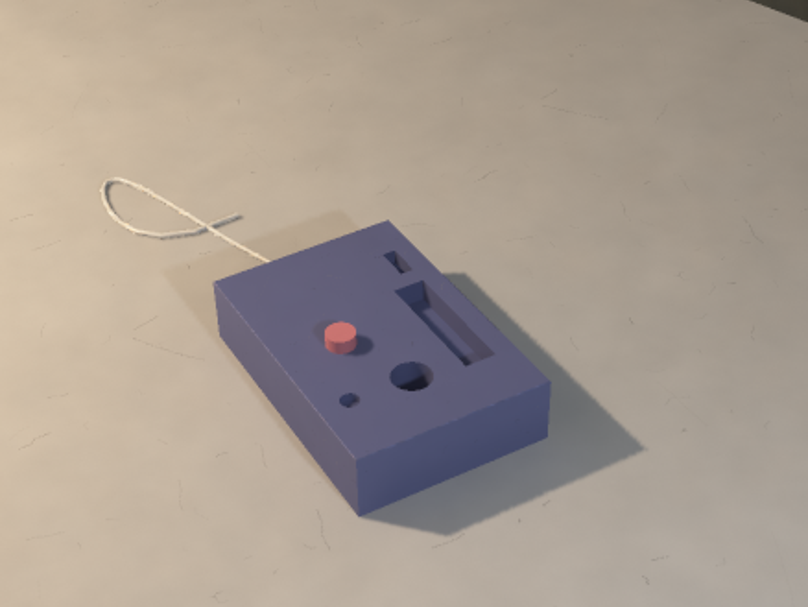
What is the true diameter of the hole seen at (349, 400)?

1 cm

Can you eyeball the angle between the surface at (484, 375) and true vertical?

90°

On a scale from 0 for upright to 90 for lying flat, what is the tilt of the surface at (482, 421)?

1°

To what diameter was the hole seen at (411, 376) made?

2 cm

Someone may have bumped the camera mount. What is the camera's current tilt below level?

38°

